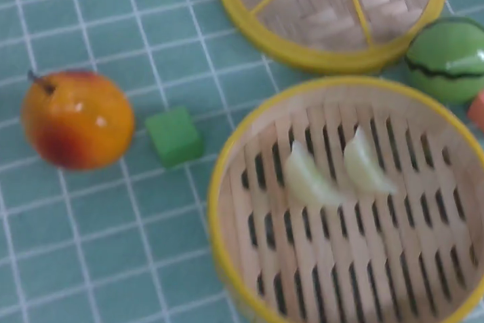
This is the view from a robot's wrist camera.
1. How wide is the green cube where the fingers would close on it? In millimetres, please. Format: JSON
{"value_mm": 34}
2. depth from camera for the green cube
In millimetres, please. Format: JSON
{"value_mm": 483}
